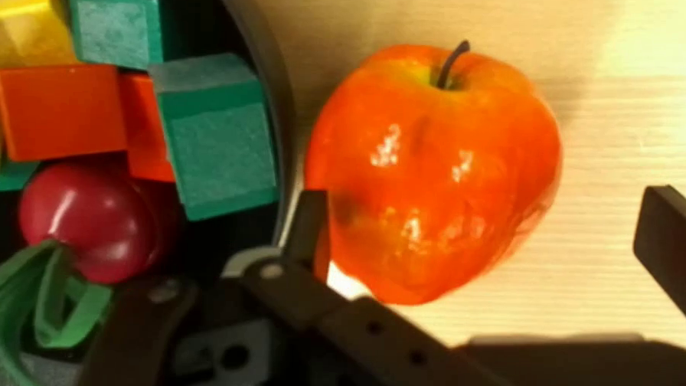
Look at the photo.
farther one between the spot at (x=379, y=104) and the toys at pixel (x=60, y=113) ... toys at pixel (x=60, y=113)
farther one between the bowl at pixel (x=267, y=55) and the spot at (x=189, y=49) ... spot at (x=189, y=49)
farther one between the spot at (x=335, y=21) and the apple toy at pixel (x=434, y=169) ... spot at (x=335, y=21)
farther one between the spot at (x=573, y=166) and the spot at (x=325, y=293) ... spot at (x=573, y=166)
